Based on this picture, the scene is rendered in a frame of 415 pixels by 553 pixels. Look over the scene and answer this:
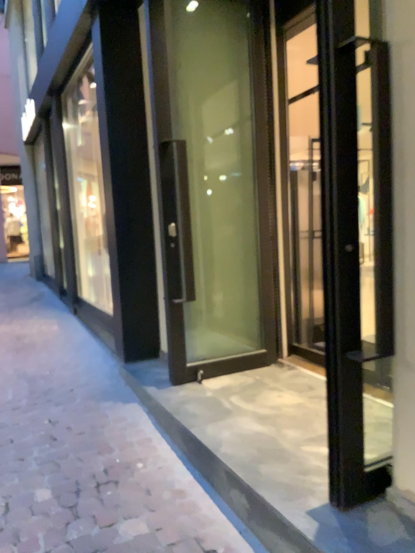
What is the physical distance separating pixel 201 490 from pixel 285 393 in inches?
33.9

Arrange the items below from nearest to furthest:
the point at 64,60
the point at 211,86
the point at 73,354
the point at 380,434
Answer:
the point at 380,434 < the point at 211,86 < the point at 73,354 < the point at 64,60

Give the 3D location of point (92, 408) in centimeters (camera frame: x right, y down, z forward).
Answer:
(-72, 88, 295)

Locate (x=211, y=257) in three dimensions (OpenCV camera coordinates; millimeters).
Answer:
(37, -93, 3225)

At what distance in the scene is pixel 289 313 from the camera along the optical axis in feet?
10.1

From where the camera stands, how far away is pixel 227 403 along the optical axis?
2611 mm

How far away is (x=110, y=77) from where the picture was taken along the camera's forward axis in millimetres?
3379

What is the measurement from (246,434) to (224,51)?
244cm

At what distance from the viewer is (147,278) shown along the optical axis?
3568 mm

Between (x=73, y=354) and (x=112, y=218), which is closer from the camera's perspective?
(x=112, y=218)

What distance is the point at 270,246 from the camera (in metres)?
3.32

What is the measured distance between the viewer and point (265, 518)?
1.70 metres

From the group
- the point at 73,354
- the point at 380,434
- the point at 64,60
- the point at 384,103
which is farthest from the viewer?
the point at 64,60

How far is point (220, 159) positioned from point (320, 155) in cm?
177

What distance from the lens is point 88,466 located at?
7.58 feet

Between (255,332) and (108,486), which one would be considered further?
(255,332)

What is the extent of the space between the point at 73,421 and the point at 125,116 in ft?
6.96

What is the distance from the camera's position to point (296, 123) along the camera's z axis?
3.28 metres

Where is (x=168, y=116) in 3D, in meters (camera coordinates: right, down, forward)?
(-0.24, -0.99, 2.98)

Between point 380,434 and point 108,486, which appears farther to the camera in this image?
point 108,486

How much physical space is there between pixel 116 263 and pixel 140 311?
41cm

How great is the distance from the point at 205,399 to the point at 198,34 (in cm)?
234

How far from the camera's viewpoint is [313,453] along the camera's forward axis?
1975mm
